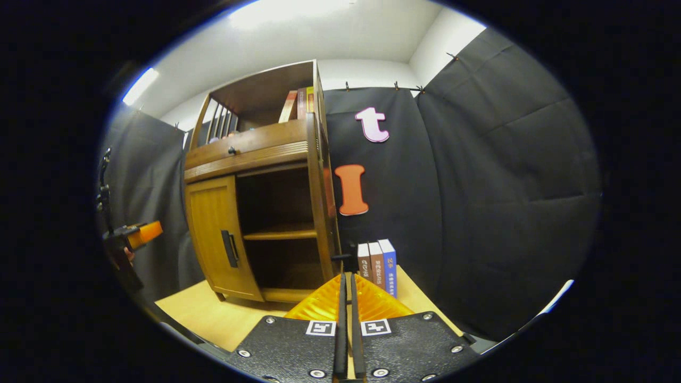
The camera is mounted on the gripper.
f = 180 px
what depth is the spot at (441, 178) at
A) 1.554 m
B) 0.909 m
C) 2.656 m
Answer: B
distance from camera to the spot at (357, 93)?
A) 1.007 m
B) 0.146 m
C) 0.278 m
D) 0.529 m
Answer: A
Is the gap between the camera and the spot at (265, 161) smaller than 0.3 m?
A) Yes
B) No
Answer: B
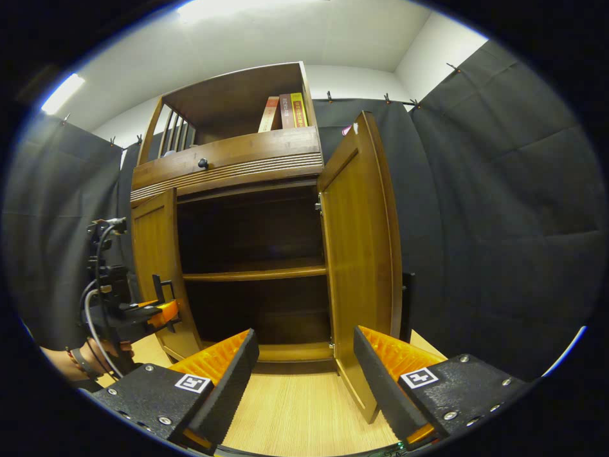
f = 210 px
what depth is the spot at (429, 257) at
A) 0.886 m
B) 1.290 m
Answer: A
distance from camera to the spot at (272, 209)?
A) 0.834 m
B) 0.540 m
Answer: A
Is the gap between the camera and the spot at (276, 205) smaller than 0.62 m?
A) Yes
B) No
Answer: B
